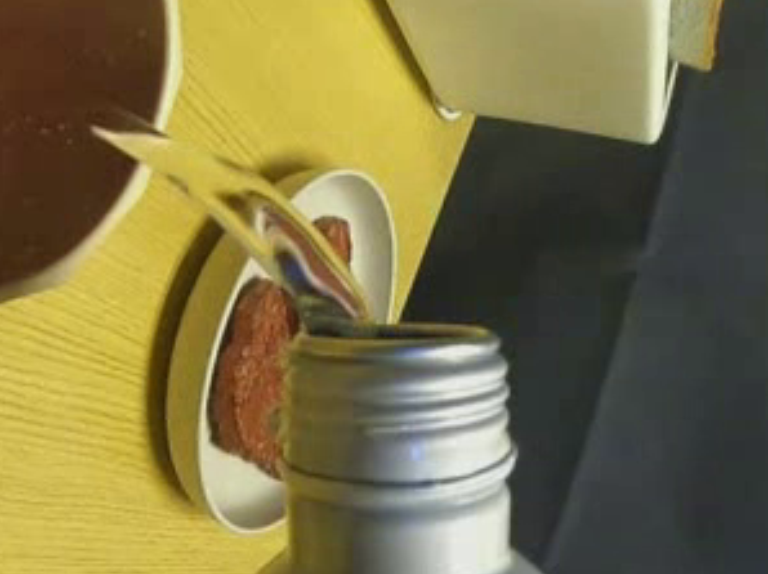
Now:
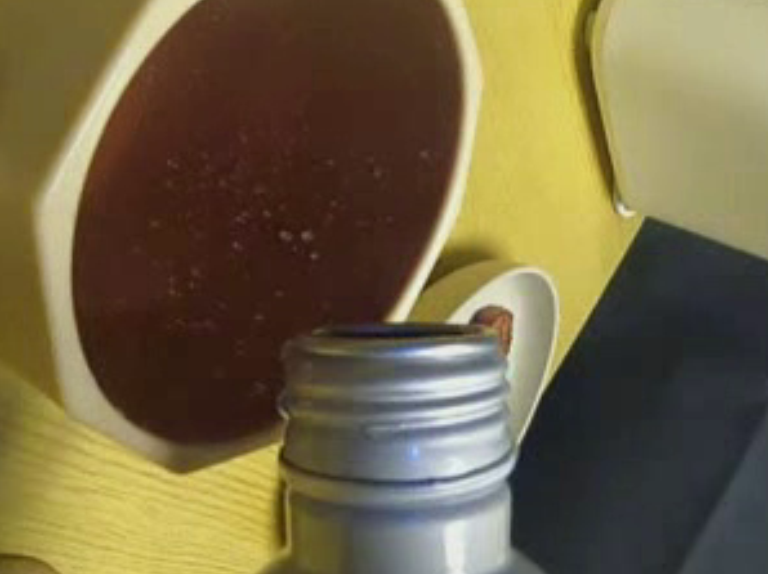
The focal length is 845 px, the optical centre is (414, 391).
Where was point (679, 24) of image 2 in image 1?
out of view
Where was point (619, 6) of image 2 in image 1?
out of view
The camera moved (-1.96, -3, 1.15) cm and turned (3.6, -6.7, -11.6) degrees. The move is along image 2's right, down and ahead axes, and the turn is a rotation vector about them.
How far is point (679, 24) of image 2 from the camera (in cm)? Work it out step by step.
Same point in image 1: out of view, so can't triangulate
Estimated depth ≈ 35.7 cm
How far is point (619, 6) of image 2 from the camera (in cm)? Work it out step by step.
Same point in image 1: out of view, so can't triangulate
Estimated depth ≈ 36.9 cm
